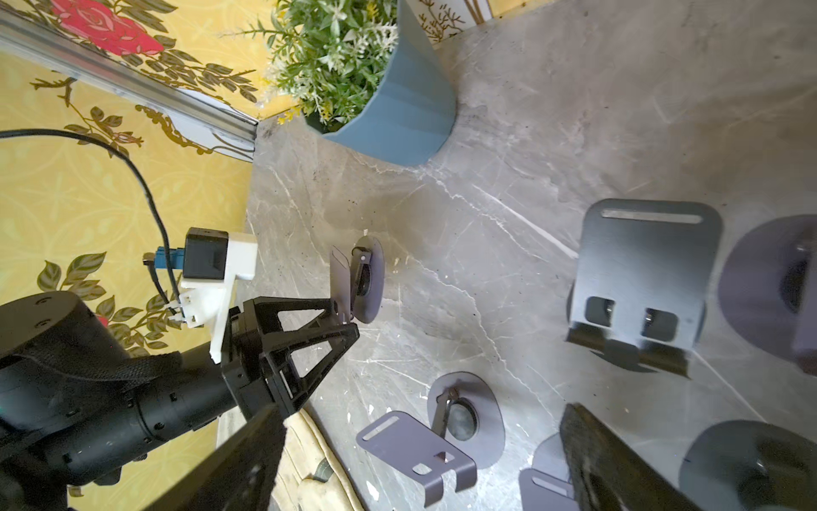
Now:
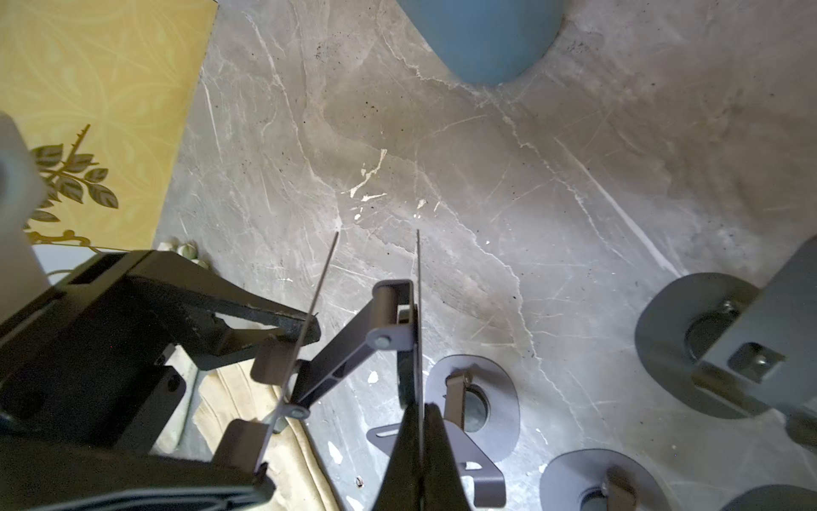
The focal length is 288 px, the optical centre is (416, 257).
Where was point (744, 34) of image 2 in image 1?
[575, 74]
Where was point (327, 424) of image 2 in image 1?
[363, 465]
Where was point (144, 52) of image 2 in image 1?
[210, 212]
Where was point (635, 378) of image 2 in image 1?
[579, 356]
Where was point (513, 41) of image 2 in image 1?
[416, 137]
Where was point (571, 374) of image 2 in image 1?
[530, 367]
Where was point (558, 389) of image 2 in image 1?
[524, 383]
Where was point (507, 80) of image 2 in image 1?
[433, 155]
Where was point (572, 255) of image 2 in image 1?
[505, 268]
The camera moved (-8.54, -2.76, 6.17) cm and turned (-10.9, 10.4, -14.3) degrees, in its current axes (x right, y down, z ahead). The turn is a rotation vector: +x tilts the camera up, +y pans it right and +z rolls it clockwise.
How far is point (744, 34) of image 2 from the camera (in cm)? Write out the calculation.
Match in image 1: (575, 74)
Lens distortion: small, but non-square pixels can throw off triangulation
Depth ≈ 19.5 cm
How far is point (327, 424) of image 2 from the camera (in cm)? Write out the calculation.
Match in image 1: (363, 465)
Lens distortion: small, but non-square pixels can throw off triangulation
Depth ≈ 30.9 cm
